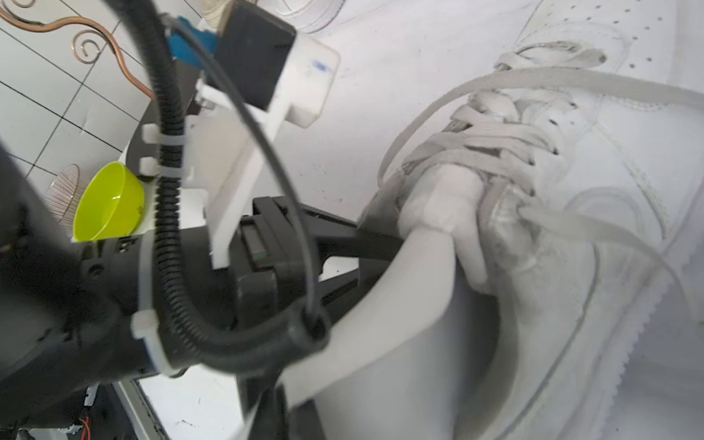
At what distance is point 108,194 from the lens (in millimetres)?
503

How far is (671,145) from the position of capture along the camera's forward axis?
17.5 cm

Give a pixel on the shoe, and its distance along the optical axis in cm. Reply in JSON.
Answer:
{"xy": [613, 96], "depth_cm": 17.7}

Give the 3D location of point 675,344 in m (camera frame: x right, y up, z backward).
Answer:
(0.156, -0.056, -0.225)

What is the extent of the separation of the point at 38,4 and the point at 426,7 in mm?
540

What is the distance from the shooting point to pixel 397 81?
0.36m

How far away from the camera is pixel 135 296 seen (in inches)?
5.24

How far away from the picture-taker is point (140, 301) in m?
0.13

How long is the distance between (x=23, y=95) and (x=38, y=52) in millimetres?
65

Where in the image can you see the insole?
(398, 309)

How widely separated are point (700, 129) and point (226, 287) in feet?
0.65

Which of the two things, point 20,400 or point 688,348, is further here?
point 688,348

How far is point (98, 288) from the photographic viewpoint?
0.420 ft

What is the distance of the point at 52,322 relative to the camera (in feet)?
0.36

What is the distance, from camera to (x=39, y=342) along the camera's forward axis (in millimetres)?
107

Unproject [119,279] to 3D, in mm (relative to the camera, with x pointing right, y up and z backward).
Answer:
(-87, -21, -133)

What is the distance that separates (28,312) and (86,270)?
0.03 m

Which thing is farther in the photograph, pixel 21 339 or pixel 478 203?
pixel 478 203

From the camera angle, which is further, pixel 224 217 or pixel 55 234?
pixel 224 217
